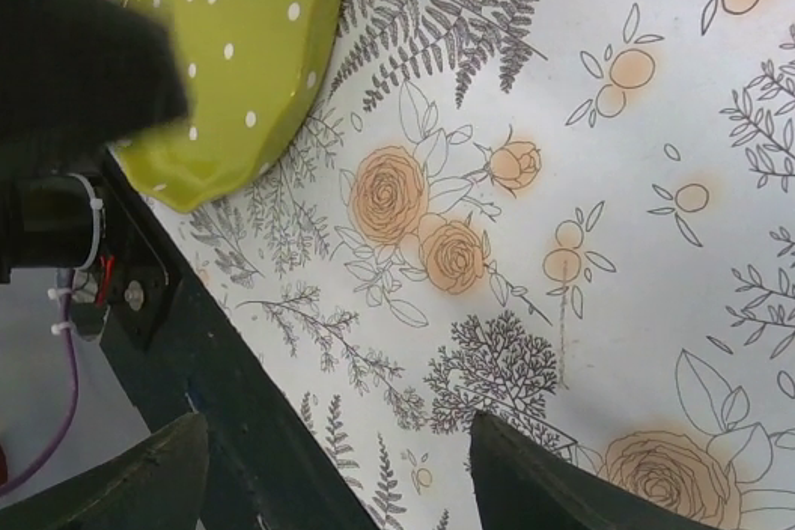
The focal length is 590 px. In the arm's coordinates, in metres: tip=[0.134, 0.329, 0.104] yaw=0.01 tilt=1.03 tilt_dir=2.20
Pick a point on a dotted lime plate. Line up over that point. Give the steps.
Dotted lime plate: pixel (255, 42)
Where the gripper would land: (512, 387)
Offset right in the picture ≈ -0.126 m
Offset up in the picture ≈ 0.149 m
Picture right, in the arm's axes = (cos(yaw), sin(yaw)) = (cos(0.01), sin(0.01)) = (1.000, 0.010)
Picture up, in the arm's axes = (-sin(yaw), cos(yaw)) = (-0.010, 1.000)
Move = offset right × picture right + offset up × picture up = -0.126 × (1.000, 0.010) + 0.149 × (-0.010, 1.000) = (-0.127, 0.148) m
Goal = tip + move = (0.134, 0.329) + (-0.127, 0.148) = (0.007, 0.477) m
Length of the move = √((-0.127)² + 0.148²) = 0.195 m
Lined up before the move (within 0.02 m)? 0.195 ≥ 0.02, so no
